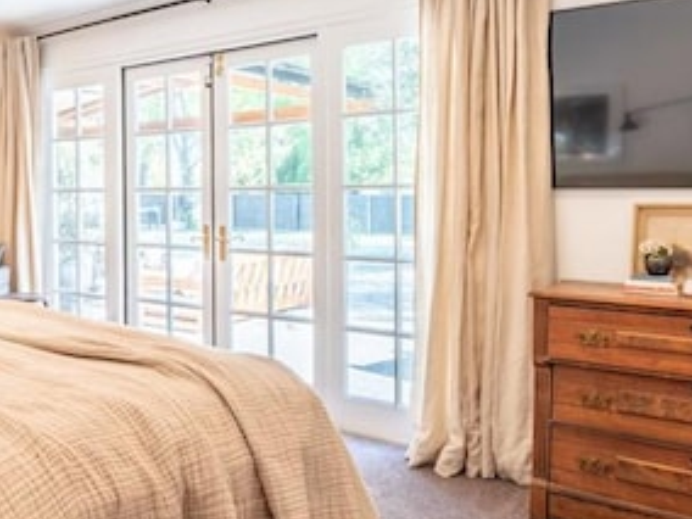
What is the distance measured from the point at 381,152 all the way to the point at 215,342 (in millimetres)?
1548

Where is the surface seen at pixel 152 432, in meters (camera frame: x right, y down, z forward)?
(-0.36, 0.32, 1.29)

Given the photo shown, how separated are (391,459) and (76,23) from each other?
3.35m

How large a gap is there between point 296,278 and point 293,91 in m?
1.00

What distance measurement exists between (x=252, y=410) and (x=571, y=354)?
60.1 inches

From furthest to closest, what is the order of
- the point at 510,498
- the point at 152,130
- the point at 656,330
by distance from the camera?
the point at 152,130 > the point at 510,498 > the point at 656,330

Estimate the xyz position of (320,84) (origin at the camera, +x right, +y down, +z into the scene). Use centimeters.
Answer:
(-14, -91, 358)

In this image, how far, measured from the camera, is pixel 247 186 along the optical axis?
3886 millimetres

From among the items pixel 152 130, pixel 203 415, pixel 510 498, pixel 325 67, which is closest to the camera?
pixel 203 415

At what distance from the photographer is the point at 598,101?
117 inches

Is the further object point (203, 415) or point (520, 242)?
point (520, 242)

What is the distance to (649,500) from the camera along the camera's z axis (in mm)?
2611

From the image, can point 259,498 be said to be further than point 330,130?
No

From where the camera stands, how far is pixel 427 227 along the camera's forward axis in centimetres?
331

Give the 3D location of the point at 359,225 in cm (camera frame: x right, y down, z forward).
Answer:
(5, -18, 358)

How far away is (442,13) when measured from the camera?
10.3 ft

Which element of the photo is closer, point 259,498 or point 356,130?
point 259,498

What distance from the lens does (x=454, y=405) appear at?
3230 millimetres

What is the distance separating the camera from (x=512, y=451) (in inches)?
124

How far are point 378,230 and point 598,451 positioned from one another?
1367 millimetres

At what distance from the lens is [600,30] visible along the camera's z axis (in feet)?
9.62

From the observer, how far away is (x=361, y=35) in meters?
3.46

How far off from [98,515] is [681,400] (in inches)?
80.2
